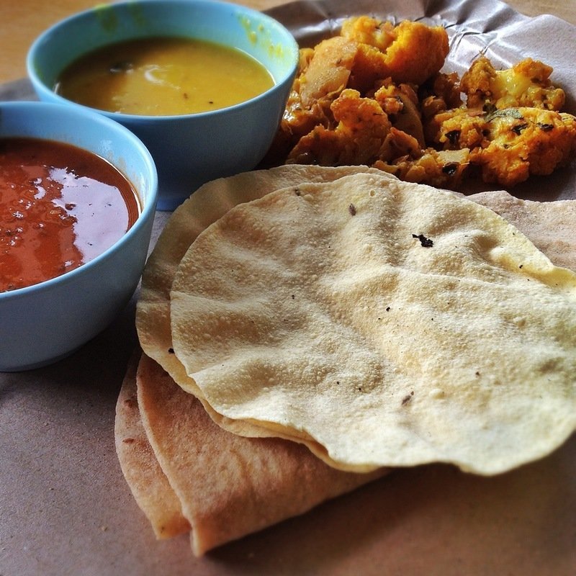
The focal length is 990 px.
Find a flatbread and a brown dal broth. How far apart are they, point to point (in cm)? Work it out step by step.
Flatbread: at (181, 241), depth ≈ 35.5 cm
Brown dal broth: at (163, 76), depth ≈ 40.2 cm
Offset in the image plane ≈ 7.1 cm
Depth offset = 40.2 − 35.5 = 4.7 cm
Distance = √(offset in the image plane² + depth offset²) = √(7.1² + 4.7²) = 8.5 cm
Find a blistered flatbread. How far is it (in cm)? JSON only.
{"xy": [213, 468], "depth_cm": 29.6}
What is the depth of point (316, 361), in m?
0.313
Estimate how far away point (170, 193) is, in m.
0.396
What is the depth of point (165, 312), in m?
0.328
